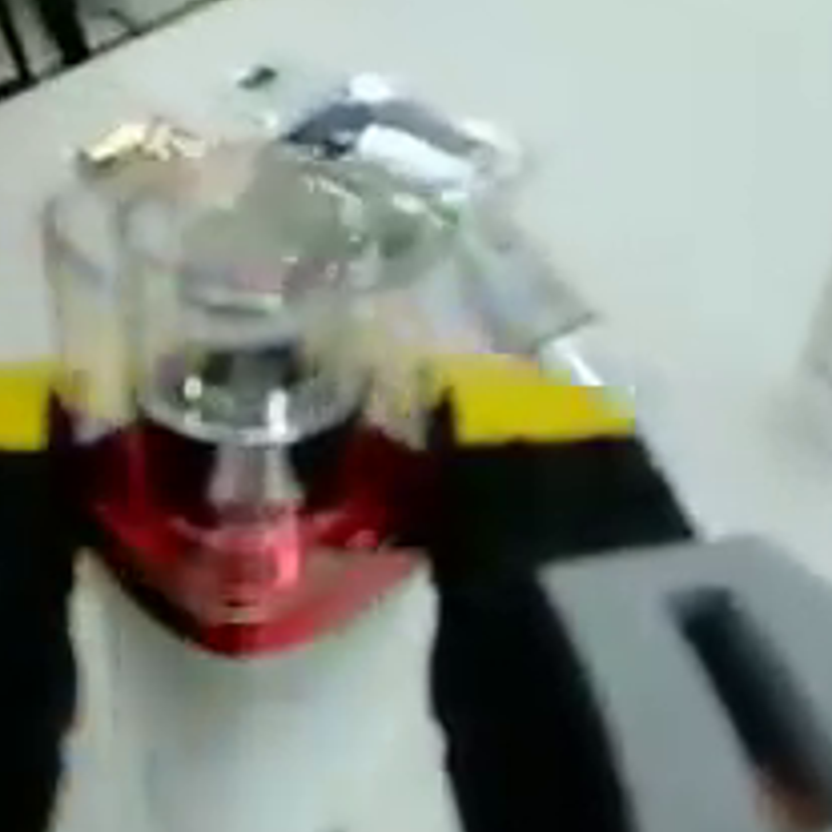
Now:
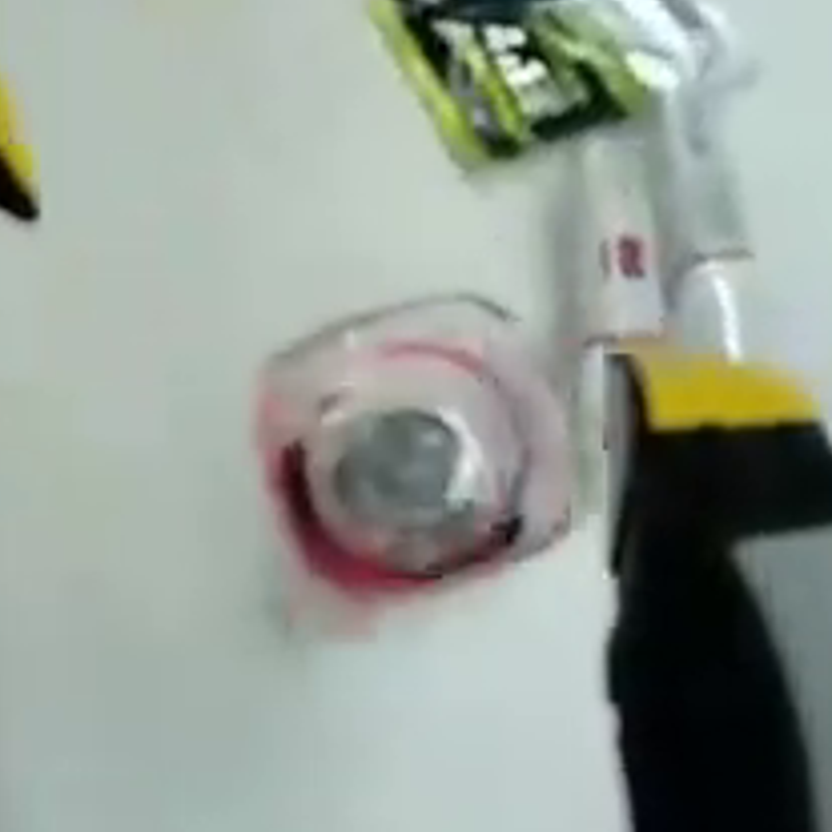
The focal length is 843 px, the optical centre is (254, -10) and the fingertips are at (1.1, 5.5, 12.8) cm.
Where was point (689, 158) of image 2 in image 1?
[498, 259]
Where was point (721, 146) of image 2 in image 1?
[527, 236]
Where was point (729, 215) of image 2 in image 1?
[558, 291]
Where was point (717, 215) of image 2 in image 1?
[546, 296]
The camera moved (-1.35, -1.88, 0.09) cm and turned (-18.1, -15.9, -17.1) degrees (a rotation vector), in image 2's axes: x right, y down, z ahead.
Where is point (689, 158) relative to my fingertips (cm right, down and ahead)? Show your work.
Same point in image 1: (498, 259)
Lens distortion: large, but it has little effect on this depth
Corrected for the turn = (498, 259) rotated by (18.1, 15.9, 17.1) degrees = (693, 98)
Disparity in y = 98 - 158 = -60 px
Pixels from centre = 98 - (-10) = 108 px
Depth = (focal length * move down - pixels from centre * move ahead) / disparity = (843 * (-1.88) - 108 * 0.09) / (-60) = (-1584.84 - 9.72) / (-60) = -1594.56 / (-60) = 26.6 cm
Right of the camera ~ 15.5 cm
Down from the camera ~ 5.9 cm
From the fingertips = (right, down, depth) - fingertips = (15.5, 5.9, 26.6) - (1.1, 5.5, 12.8) = (14.4, 0.4, 13.8) cm
Between the fingers? no
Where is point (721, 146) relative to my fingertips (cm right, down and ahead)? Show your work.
Same point in image 1: (527, 236)
Lens distortion: large, but it has little effect on this depth
Corrected for the turn = (527, 236) rotated by (18.1, 15.9, 17.1) degrees = (735, 88)
Disparity in y = 88 - 146 = -58 px
Pixels from centre = 88 - (-10) = 98 px
Depth = (focal length * move down - pixels from centre * move ahead) / disparity = (843 * (-1.88) - 98 * 0.09) / (-58) = (-1584.84 - 8.82) / (-58) = -1593.66 / (-58) = 27.5 cm
Right of the camera ~ 17.4 cm
Down from the camera ~ 5.8 cm
From the fingertips = (right, down, depth) - fingertips = (17.4, 5.8, 27.5) - (1.1, 5.5, 12.8) = (16.3, 0.3, 14.7) cm
Between the fingers? no
